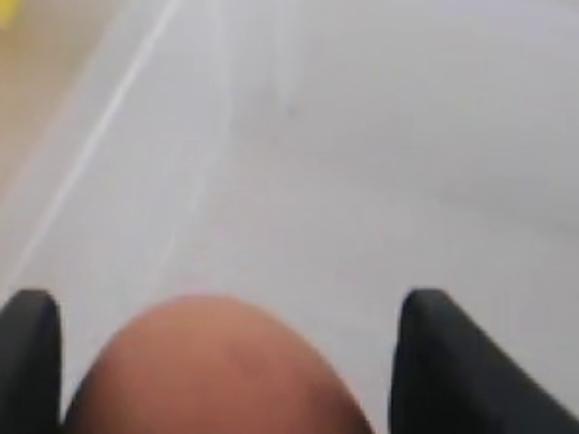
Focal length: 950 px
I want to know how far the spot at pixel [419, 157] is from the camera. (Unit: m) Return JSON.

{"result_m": 0.238}

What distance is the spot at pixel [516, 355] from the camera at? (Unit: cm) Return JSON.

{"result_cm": 21.0}

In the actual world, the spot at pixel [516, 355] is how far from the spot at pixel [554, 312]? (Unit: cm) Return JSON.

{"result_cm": 1.4}

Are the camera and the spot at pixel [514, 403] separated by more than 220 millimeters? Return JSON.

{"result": false}

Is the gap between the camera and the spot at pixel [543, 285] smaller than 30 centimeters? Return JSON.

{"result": true}

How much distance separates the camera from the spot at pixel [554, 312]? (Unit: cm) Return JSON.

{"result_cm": 21.5}

